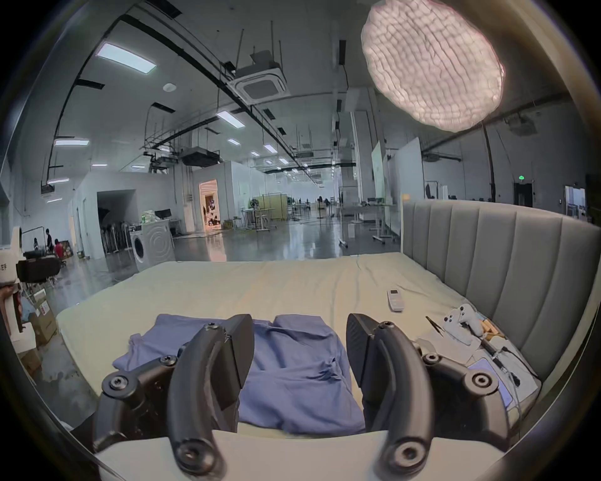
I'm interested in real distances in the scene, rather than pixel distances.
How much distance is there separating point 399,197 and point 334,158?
4.981 m

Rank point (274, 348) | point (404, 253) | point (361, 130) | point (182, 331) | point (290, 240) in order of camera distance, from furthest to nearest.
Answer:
point (361, 130) > point (290, 240) > point (404, 253) > point (182, 331) > point (274, 348)

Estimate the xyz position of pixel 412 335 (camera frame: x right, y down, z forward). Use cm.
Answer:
(31.5, 26.6, 39.0)

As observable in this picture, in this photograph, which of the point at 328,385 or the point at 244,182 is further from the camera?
the point at 244,182

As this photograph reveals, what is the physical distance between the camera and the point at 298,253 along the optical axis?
311.7 cm

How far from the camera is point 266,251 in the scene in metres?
3.446

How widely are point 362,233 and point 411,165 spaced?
219.6 centimetres

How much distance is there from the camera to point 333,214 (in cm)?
726.8

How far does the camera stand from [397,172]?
314.5 centimetres

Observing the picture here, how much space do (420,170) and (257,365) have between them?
9.622 ft

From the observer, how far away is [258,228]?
20.210ft

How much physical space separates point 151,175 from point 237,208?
4.264 m

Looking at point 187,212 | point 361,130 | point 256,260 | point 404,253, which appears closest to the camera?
point 404,253

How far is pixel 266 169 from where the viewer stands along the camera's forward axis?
303.56 inches

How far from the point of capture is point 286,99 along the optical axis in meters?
5.465

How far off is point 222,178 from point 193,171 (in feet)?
5.851

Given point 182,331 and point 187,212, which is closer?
point 182,331

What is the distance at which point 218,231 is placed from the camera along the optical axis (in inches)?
266.22

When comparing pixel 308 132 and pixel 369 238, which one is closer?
pixel 369 238

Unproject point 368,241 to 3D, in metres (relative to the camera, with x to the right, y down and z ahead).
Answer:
(1.371, 0.019, 3.429)

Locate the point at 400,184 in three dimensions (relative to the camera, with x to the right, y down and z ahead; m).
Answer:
(2.001, -1.118, 3.098)

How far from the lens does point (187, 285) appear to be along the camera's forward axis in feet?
2.706

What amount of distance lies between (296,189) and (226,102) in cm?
451.3
